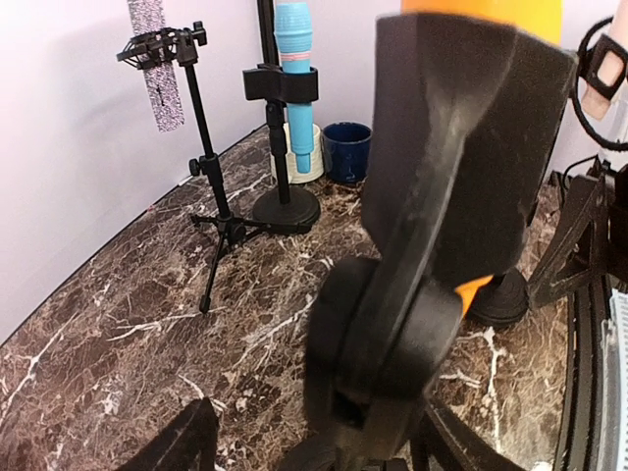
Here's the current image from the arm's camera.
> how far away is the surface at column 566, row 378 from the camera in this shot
28.7 cm
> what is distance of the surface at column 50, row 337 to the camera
37.7 cm
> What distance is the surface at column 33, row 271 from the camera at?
42.2 cm
